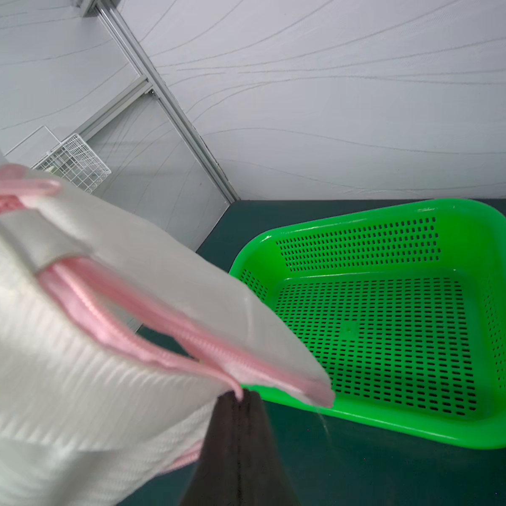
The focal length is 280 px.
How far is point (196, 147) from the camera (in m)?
0.798
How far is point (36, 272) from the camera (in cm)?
7.0
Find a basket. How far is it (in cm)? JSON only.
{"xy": [399, 290], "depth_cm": 42.5}
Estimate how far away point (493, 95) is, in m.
0.377
